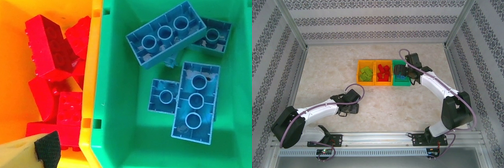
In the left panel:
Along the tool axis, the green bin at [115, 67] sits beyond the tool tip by 9cm.
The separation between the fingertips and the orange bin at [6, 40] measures 21cm.
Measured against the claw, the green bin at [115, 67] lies left.
